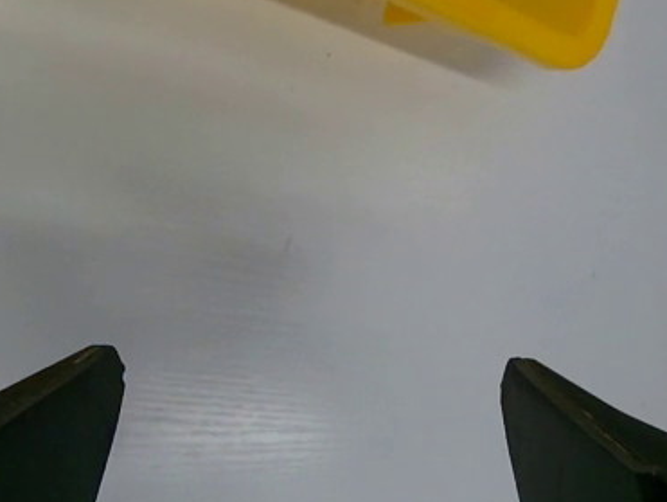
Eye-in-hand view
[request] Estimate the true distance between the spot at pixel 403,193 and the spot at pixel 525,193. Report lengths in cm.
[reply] 7.2cm
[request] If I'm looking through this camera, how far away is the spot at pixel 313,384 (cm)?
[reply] 29.8cm
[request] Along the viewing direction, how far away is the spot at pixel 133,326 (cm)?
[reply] 25.3cm
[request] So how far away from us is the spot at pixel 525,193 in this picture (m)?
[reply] 0.337m
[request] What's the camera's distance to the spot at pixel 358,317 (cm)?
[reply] 30.3cm
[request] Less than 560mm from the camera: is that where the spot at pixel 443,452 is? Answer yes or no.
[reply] yes
